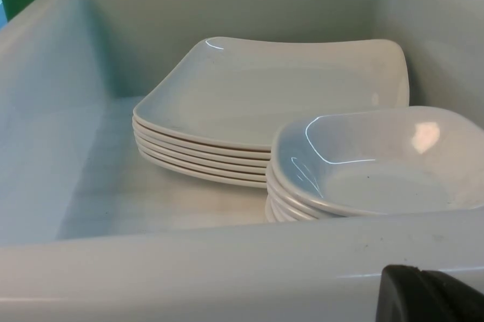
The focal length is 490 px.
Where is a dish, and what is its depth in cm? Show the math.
Position in the image: (240, 87)
Edges: (149, 93), (408, 96)
Apparent span = √((408 − 149)² + (96 − 93)²) = 259 px
Real span ≈ 23.9 cm
Depth = focal length × real span ÷ apparent span = 490 × 23.9 ÷ 259 = 45.2 cm
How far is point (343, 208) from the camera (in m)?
0.222
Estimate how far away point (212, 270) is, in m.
0.133
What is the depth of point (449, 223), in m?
0.151
